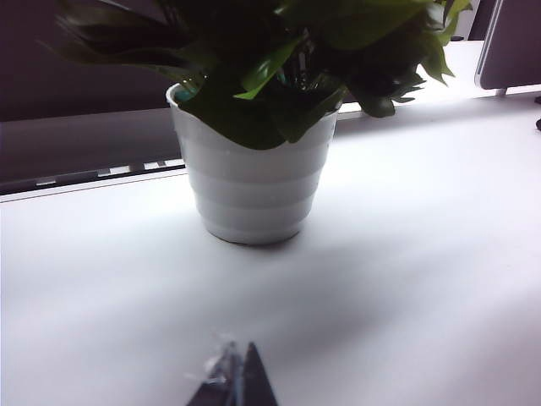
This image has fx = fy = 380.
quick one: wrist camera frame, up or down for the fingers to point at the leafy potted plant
up

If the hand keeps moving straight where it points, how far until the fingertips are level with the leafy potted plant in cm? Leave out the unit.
14.5

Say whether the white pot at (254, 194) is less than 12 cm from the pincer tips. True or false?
false

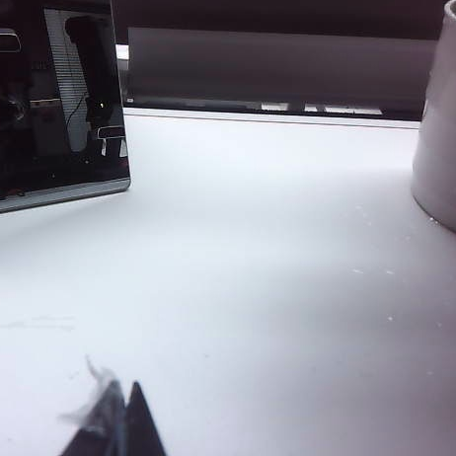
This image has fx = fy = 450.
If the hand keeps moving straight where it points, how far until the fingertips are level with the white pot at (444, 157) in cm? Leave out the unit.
22.5

